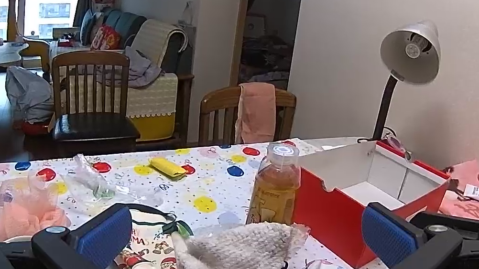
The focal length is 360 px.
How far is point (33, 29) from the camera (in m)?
4.02
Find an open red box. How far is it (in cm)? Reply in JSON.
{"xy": [345, 208], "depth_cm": 52.7}
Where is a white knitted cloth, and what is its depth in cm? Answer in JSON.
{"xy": [238, 261], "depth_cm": 43.2}
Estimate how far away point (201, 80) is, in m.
2.40
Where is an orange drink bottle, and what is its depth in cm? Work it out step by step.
Location: (277, 186)
Edges: (269, 222), (285, 143)
Span in the image = √((285 − 269)² + (222 − 143)²) = 81 px
Real span ≈ 11.1 cm
Depth = focal length × real span ÷ span in the image = 360 × 11.1 ÷ 81 = 49.3 cm
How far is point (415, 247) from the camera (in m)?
0.09
